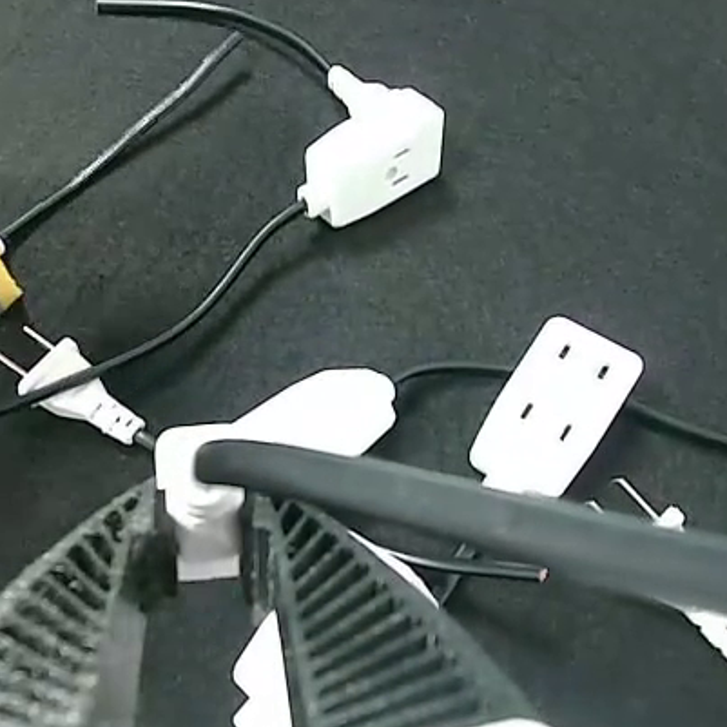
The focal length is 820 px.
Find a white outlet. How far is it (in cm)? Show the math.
Location: (566, 392)
Edge pixels: (506, 384), (598, 442)
Size in pixels = sqrt((598 - 506)^2 + (442 - 384)^2) = 109 px
Actual size: about 2.9 cm
Distance from the camera = focal length * actual size / size in pixels = 820 * 2.9 / 109 = 21.8 cm
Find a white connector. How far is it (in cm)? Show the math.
Location: (379, 155)
Edge pixels: (356, 220), (393, 89)
Size in pixels = sqrt((393 - 356)^2 + (220 - 89)^2) = 136 px
Actual size: about 4.7 cm
Distance from the camera = focal length * actual size / size in pixels = 820 * 4.7 / 136 = 28.3 cm
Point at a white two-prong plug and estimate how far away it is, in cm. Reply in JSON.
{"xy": [89, 405], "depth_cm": 25.7}
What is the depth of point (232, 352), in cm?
27.3
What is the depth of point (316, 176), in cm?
28.3
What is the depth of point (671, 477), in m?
0.24
